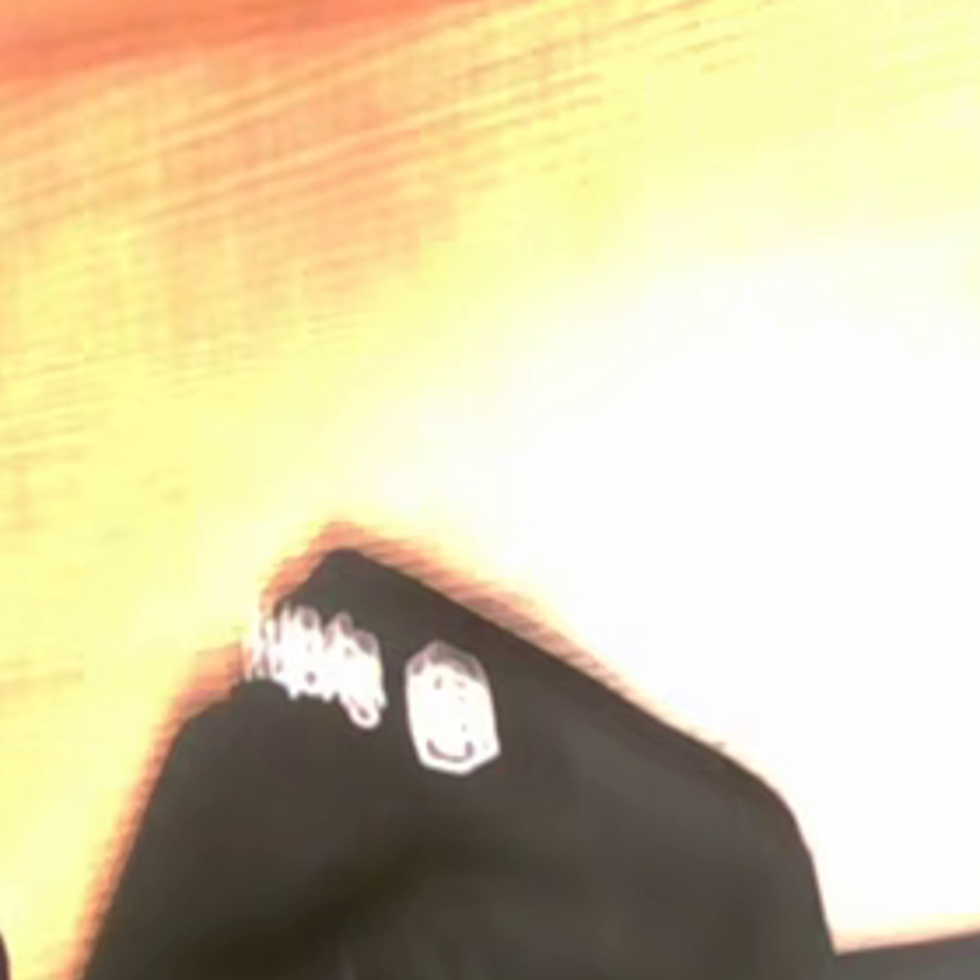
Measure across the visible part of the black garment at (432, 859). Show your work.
Actual size ~ 15.7 cm
Edge pixels: (131, 859), (806, 859)
Size in the image = 806 - 131 = 675 px
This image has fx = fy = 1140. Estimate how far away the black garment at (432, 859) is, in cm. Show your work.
Distance = focal length * actual size / size in the image = 1140 * 15.7 / 675 = 26.5 cm
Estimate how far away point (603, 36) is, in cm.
30.7
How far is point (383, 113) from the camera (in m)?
0.305
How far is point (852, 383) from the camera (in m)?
0.283
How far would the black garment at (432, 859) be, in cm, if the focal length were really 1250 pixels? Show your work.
Distance = focal length * actual size / size in the image = 1250 * 15.7 / 675 = 29.1 cm
